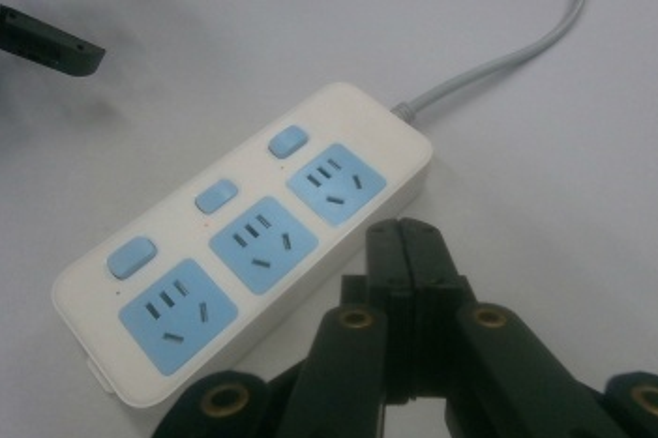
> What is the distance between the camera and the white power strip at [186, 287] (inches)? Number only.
6.3
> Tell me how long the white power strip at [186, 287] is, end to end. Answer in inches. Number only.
6.5
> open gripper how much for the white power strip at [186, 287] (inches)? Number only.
2.9
